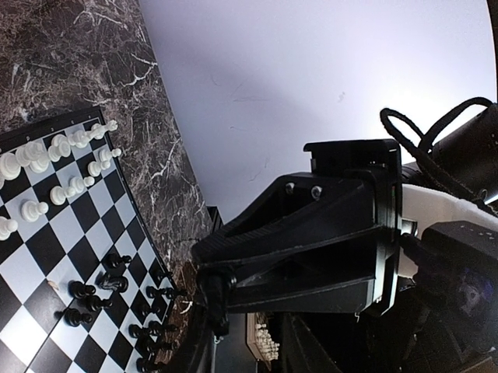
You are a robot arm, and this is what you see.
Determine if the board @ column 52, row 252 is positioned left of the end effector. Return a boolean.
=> True
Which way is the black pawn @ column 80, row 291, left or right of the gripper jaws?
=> Left.
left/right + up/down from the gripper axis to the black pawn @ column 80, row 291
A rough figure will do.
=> Left: 14 cm; down: 6 cm.
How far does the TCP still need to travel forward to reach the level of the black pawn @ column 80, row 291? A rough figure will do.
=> 7 cm.
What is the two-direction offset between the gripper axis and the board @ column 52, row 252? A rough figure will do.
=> Left: 15 cm; down: 3 cm.
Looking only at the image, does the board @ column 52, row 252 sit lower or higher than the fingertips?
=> Higher.
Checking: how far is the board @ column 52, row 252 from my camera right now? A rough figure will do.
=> 17 cm.
